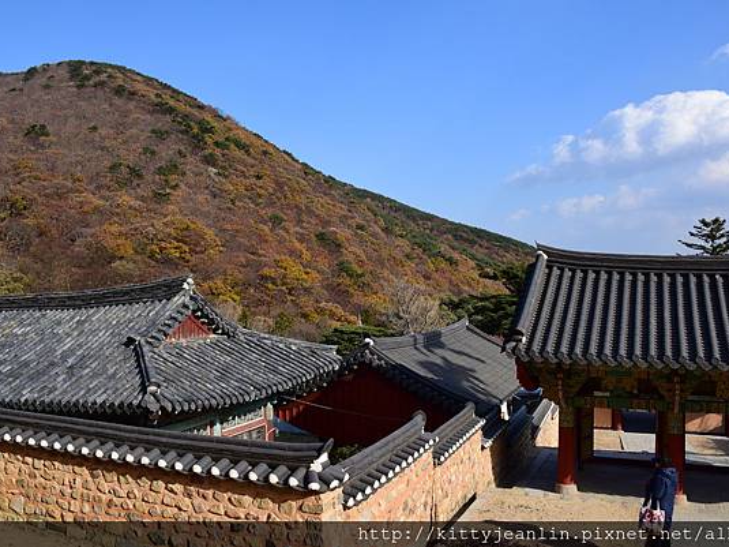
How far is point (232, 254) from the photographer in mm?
44107

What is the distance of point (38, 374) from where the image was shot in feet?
39.0

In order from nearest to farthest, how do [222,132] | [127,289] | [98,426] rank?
[98,426] < [127,289] < [222,132]

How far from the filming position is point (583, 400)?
1032 centimetres

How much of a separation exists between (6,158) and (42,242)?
49.8 ft

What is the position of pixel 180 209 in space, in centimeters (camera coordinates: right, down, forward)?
(-1418, -493, 4852)

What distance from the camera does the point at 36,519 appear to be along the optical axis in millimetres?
9310

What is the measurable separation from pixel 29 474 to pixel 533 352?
7862 millimetres

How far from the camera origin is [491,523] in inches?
380

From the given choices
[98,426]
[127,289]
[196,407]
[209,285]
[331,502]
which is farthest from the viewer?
[209,285]

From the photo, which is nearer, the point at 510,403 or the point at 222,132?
the point at 510,403

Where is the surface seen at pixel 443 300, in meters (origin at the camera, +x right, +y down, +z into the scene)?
(4.69, 1.62, 37.49)

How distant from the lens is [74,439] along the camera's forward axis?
28.7 ft

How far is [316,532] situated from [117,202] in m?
44.4

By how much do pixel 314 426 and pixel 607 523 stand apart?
6932 millimetres

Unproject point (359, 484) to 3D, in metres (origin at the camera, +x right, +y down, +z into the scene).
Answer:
(-0.06, 2.42, 7.21)

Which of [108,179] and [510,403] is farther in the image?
[108,179]

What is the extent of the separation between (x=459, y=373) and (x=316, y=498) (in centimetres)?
1005

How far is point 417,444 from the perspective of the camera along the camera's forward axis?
28.6ft

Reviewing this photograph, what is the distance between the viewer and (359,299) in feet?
141

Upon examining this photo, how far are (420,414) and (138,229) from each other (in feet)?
124

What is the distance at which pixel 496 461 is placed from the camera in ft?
40.9

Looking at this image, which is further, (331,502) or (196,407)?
(196,407)
